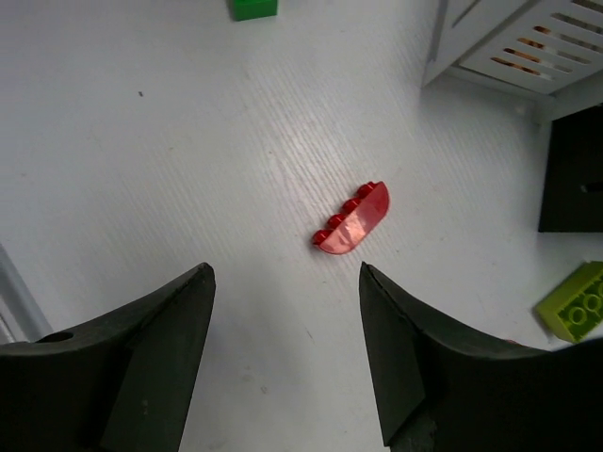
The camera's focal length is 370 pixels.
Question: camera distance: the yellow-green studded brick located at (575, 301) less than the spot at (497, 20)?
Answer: No

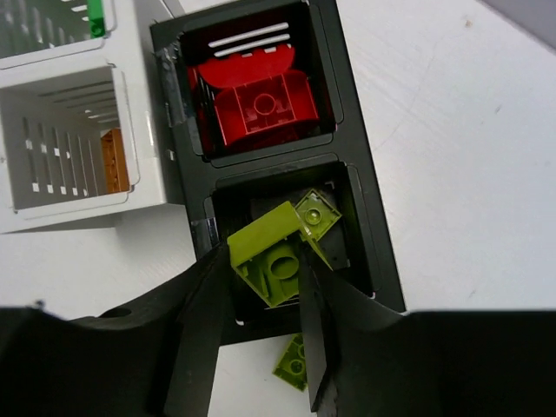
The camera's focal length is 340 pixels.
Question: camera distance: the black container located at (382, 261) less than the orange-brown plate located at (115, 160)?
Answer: Yes

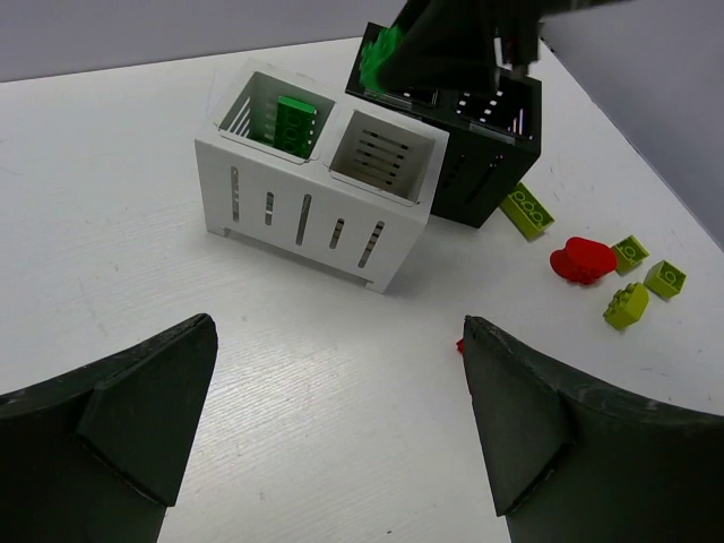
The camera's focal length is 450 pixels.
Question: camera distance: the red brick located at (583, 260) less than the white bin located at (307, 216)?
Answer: No

